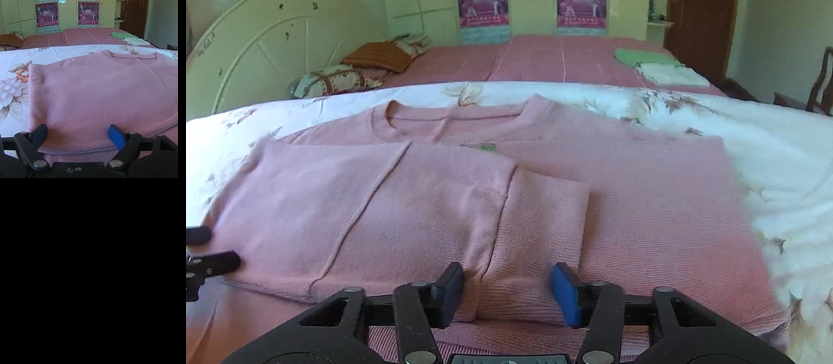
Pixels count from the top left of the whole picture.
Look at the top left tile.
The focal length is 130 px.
What depth would a depth sensor at the camera report for the pink sweater located at (x=99, y=90) (metres)? Return JSON.
=> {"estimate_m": 0.2}
Tell me the distance between the camera and pixel (x=38, y=22). Use metres. Return JSON.
=> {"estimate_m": 2.0}
Estimate depth: pixel (x=19, y=27). Use metres. Return JSON.
=> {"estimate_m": 1.9}
Does pixel (x=12, y=7) or pixel (x=102, y=4) sit farther from the camera? Return JSON.
=> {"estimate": "pixel (x=102, y=4)"}
farther from camera: pixel (x=139, y=21) than pixel (x=34, y=2)? Return JSON.
=> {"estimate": true}
Can you tell how far pixel (x=151, y=34) is from the camera (metres)? Return JSON.
=> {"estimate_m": 3.0}
